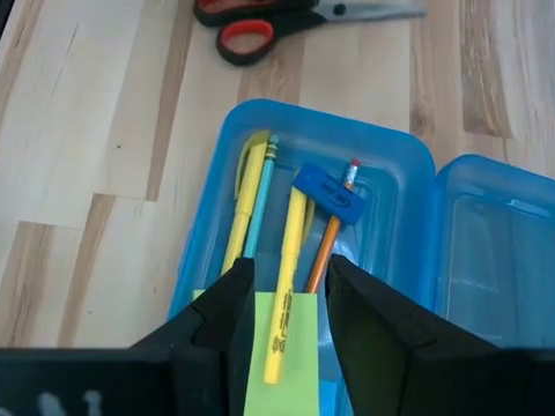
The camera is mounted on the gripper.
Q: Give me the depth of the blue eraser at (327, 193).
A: 0.255 meters.
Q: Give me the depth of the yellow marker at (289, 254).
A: 0.241 meters.
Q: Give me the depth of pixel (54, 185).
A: 0.248 meters.
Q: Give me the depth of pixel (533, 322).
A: 0.264 meters.
